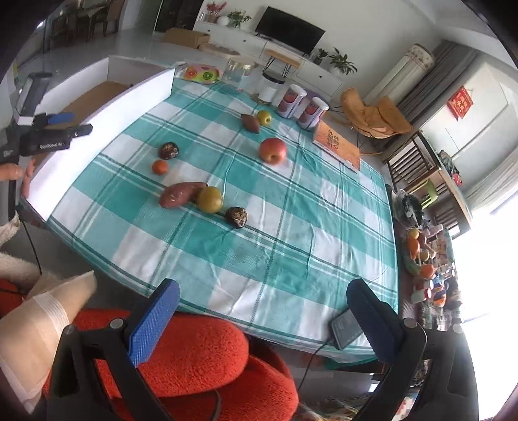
A robot reported the sweet potato @ (180, 193) as the more distant object compared with the orange book @ (337, 144). Was that report accurate?
[A] yes
[B] no
[B]

For someone facing the camera, would it be right to tell them the red apple @ (273, 151) is on their left compared to the sweet potato @ (180, 193)?
[A] yes
[B] no
[A]

Tapping the sweet potato @ (180, 193) on its left side as the camera sees it: will that move the sweet potato @ (180, 193) away from the orange book @ (337, 144)?
[A] yes
[B] no
[B]

If the arm swaps the places of the orange book @ (337, 144) and the yellow-green fruit @ (210, 199), which way does the orange book @ (337, 144) travel in the image, right or left?
[A] left
[B] right
[A]

Numbering them 1 and 2 from the right in this photo, which gets number 1, the dark phone @ (346, 327) or the yellow apple @ (264, 117)?
[A] the dark phone
[B] the yellow apple
[A]

Would the red apple @ (273, 151) lead if the red apple @ (273, 151) and the orange book @ (337, 144) got reeled in toward the camera together?
[A] no
[B] yes
[B]

